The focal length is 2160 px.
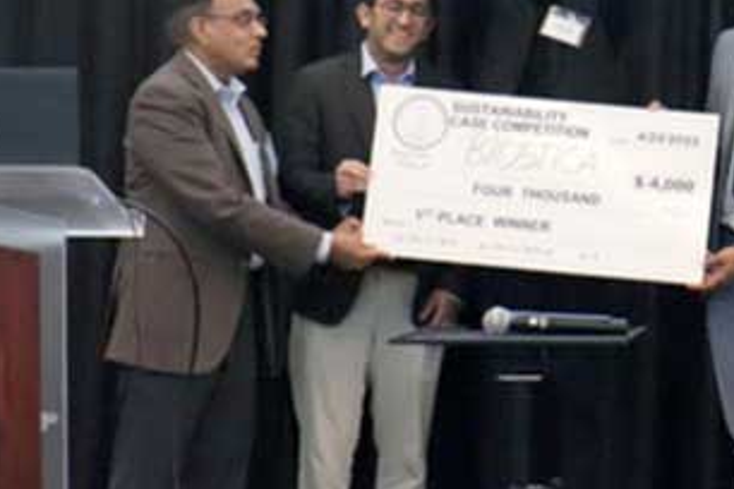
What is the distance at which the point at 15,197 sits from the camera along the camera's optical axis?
10.6 feet

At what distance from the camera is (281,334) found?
5414mm

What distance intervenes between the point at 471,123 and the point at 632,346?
3.07ft

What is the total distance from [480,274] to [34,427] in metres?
2.09

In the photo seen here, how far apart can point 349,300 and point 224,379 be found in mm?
402

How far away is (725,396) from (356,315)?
89cm

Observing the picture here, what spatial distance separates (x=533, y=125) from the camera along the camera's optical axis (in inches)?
192

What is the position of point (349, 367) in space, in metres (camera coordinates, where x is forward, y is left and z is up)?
(5.13, 0.04, -0.29)

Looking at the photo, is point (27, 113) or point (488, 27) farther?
point (488, 27)

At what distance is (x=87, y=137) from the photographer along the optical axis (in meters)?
5.66

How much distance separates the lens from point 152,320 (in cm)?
473

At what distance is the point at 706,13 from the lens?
5.53 metres

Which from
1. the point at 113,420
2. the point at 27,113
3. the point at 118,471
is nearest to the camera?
the point at 27,113

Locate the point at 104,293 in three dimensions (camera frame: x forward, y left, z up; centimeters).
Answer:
(567, 69, -13)

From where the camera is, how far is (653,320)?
550 centimetres

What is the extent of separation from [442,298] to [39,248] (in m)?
1.81

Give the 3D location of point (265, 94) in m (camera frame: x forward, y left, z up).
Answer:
(5.62, 0.27, 0.39)

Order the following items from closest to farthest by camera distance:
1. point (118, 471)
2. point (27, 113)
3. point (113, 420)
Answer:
point (27, 113) < point (118, 471) < point (113, 420)

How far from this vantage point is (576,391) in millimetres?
5291

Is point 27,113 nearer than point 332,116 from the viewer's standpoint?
Yes

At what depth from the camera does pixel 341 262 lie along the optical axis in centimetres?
488

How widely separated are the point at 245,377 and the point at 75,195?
180 cm
